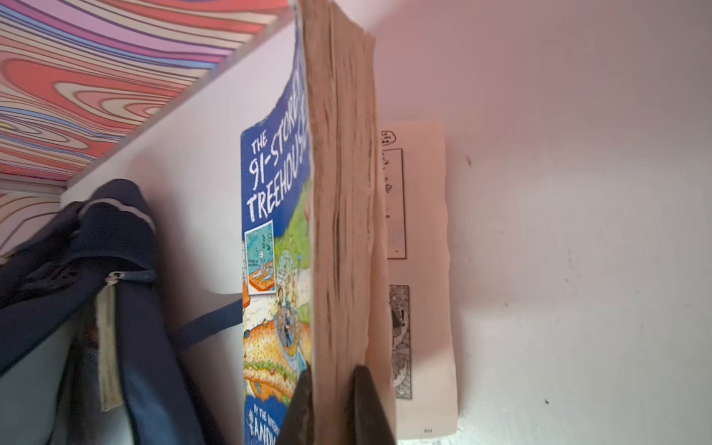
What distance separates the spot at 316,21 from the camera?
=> roughly 3.4 in
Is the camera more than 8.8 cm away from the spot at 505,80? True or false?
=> true
